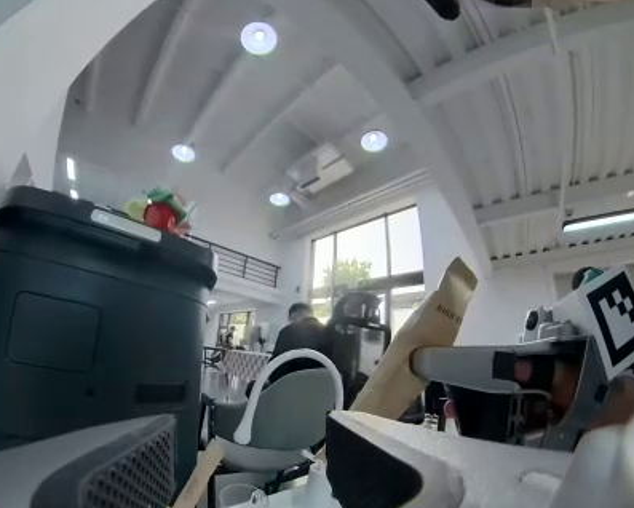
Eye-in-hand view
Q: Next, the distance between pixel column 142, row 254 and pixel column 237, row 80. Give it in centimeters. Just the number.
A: 513
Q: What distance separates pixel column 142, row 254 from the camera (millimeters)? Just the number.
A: 392
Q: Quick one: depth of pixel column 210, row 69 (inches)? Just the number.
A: 153
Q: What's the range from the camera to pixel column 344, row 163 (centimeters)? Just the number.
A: 583
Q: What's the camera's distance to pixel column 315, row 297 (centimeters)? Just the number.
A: 695
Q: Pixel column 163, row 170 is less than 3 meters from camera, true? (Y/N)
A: N.
